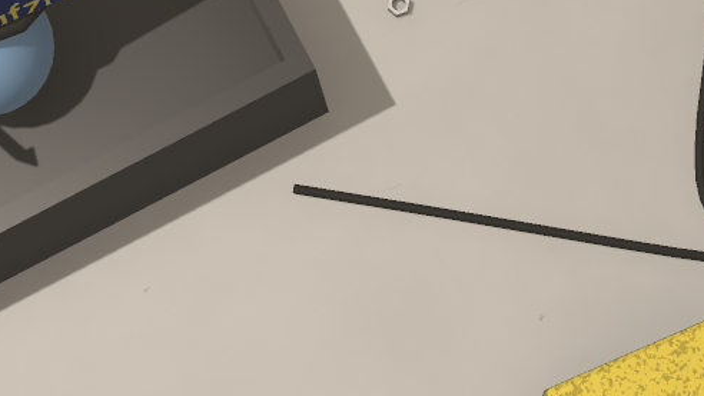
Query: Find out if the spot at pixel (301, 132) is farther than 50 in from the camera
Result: No
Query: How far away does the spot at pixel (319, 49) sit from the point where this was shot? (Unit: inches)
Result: 24.1 in
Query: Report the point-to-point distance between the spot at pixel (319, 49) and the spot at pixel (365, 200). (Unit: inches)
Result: 3.1 in
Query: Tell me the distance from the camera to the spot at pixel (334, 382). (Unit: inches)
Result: 23.0 in
